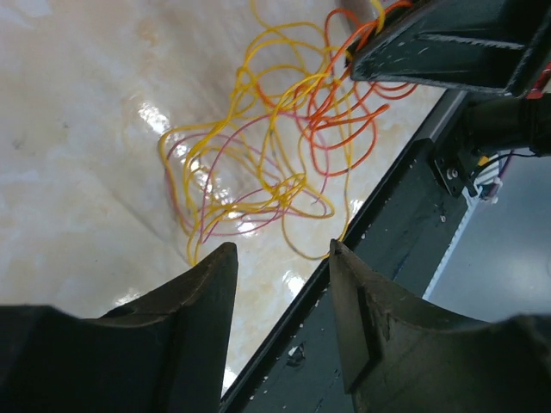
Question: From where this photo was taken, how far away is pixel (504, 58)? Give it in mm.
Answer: Pixel (504, 58) sits about 162 millimetres away.

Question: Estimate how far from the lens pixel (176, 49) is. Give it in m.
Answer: Maybe 0.209 metres.

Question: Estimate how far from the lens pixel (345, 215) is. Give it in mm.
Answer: The camera is 300 millimetres from pixel (345, 215).

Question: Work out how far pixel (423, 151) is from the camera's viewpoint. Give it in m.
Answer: Maybe 0.362 metres.

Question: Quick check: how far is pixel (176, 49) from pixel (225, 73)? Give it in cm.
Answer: 3.5 centimetres or so.

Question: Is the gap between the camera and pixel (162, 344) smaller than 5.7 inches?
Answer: Yes

